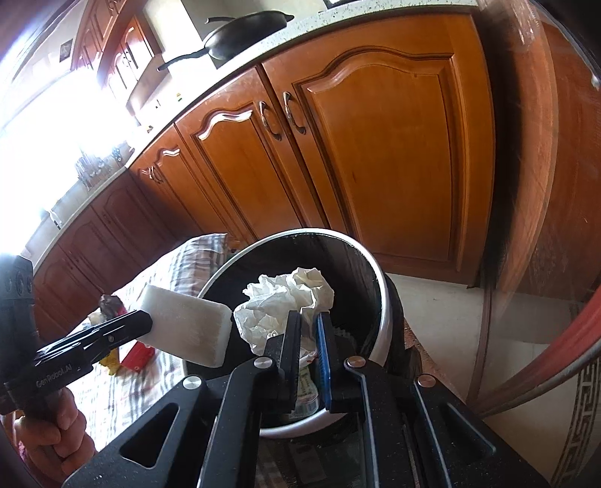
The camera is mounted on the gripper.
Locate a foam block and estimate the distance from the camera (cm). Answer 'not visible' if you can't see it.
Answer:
(188, 330), 15 cm
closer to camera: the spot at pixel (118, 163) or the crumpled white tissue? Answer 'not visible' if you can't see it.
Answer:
The crumpled white tissue
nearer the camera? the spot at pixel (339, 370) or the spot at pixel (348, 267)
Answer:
The spot at pixel (339, 370)
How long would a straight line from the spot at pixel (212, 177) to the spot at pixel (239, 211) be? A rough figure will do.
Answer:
About 18 cm
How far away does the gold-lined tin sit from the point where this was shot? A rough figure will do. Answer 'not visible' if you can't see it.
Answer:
not visible
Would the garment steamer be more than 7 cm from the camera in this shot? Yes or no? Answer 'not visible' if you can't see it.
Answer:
not visible
